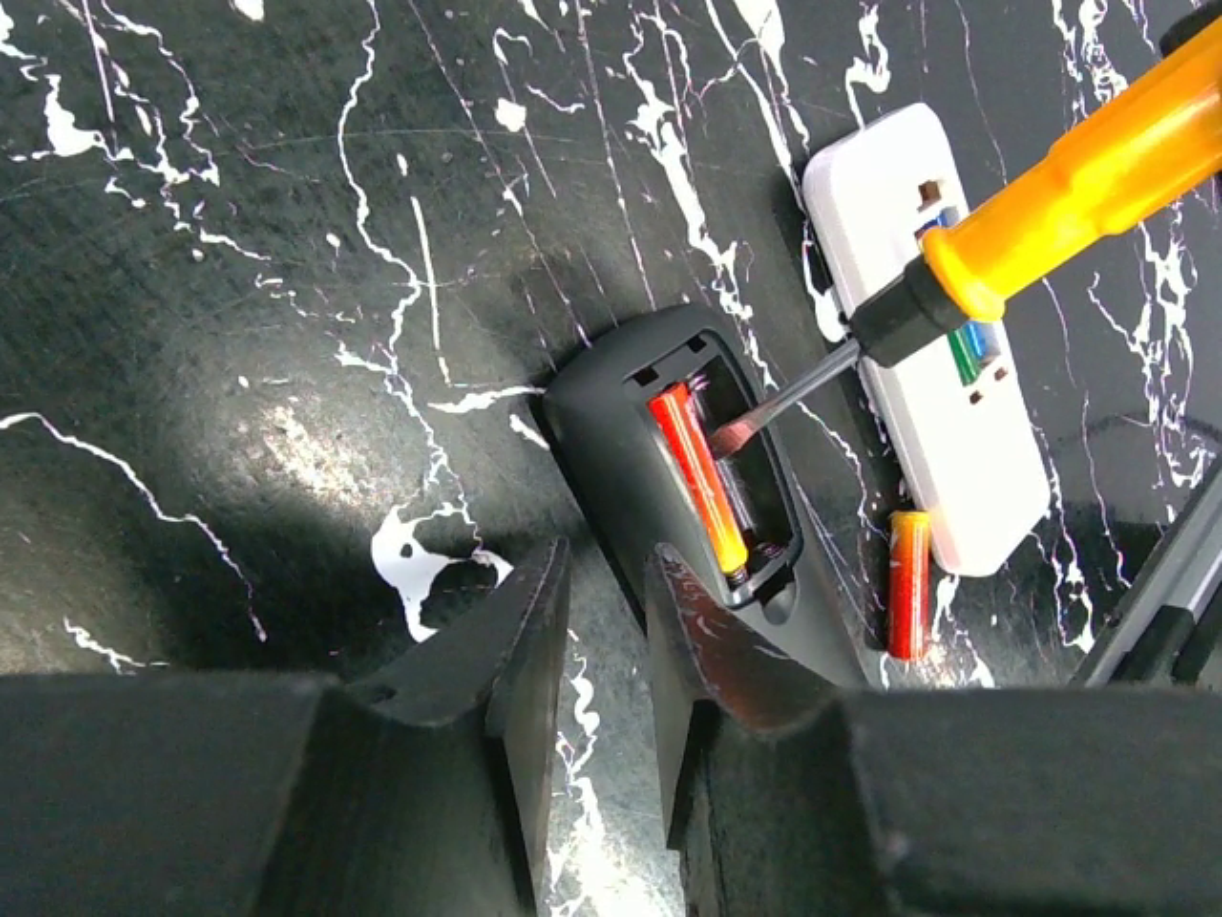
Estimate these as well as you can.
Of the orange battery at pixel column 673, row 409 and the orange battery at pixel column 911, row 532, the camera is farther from the orange battery at pixel column 911, row 532.
